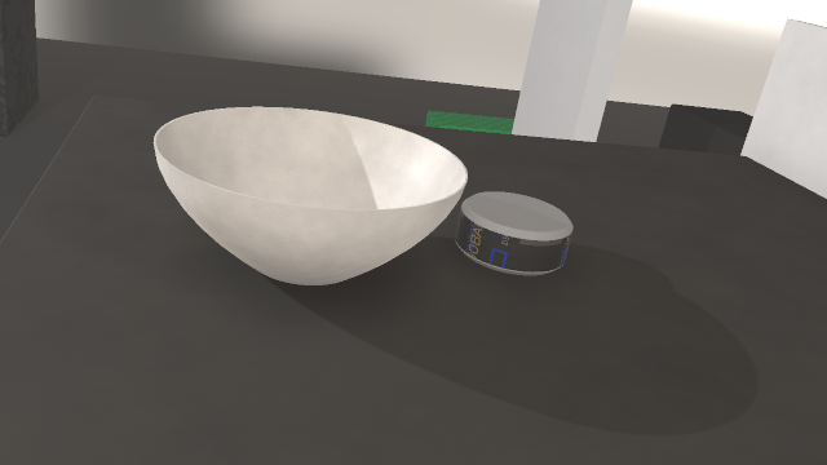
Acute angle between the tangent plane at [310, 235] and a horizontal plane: 65°
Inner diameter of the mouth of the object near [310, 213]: 0.194 m
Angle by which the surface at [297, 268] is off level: 45°
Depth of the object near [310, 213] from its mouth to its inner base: 0.075 m
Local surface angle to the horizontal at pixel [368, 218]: 79°
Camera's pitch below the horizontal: 23°
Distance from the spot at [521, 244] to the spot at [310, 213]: 0.188 m
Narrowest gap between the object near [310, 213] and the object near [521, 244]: 0.037 m
